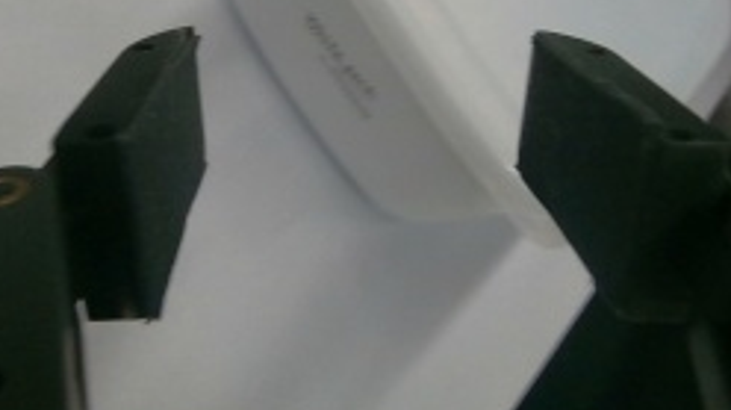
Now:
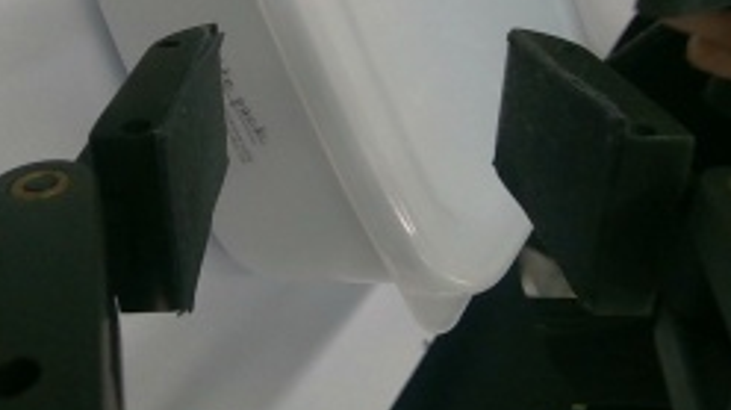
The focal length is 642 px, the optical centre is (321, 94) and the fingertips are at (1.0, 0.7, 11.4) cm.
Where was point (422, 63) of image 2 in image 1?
[514, 14]
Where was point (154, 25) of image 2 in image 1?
[283, 23]
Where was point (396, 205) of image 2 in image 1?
[495, 147]
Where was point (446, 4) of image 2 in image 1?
out of view
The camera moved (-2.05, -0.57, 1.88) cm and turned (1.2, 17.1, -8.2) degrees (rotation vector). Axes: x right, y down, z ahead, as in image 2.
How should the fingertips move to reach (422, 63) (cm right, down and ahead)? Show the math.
Match in image 1: (514, 14)
Lens distortion: small
Without the rotation = (514, 14) rotated by (-1.2, -17.1, 8.2) degrees = (325, 45)
Disparity in x = 325 − 422 = -97 px
Pixels from centre = 325 − 321 = 4 px
Depth = (focal length × move right − pixels from centre × move ahead) ÷ disparity = (642 × (-2.05) − 4 × 1.88) ÷ (-97) = (-1316.1 − 7.52) ÷ (-97) = -1323.62 ÷ (-97) = 13.6 cm
Right of the camera = (x − centre x) × depth ÷ focal length = (422 − 321) × 13.6 ÷ 642 = 2.1 cm
Down from the camera = (y − centre y) × depth ÷ focal length = (63 − 94) × 13.6 ÷ 642 = -0.7 cm
Offset = (right, down, depth) − fingertips = (2.1, -0.7, 13.6) − (1.0, 0.7, 11.4) = (1.1, -1.4, 2.2) cm
If I closed now, would that point be between the fingertips? no
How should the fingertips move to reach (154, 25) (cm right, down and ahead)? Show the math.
Match in image 1: (283, 23)
Lens distortion: small
Without the rotation = (283, 23) rotated by (-1.2, -17.1, 8.2) degrees = (93, 13)
Disparity in x = 93 − 154 = -61 px
Pixels from centre = 93 − 321 = -228 px
Depth = (focal length × move right − pixels from centre × move ahead) ÷ disparity = (642 × (-2.05) − (-228) × 1.88) ÷ (-61) = (-1316.1 − (-428.64)) ÷ (-61) = -887.46 ÷ (-61) = 14.5 cm
Right of the camera = (x − centre x) × depth ÷ focal length = (154 − 321) × 14.5 ÷ 642 = -3.8 cm
Down from the camera = (y − centre y) × depth ÷ focal length = (25 − 94) × 14.5 ÷ 642 = -1.6 cm
Offset = (right, down, depth) − fingertips = (-3.8, -1.6, 14.5) − (1.0, 0.7, 11.4) = (-4.8, -2.3, 3.1) cm
If I closed now, would that point be between the fingertips? no
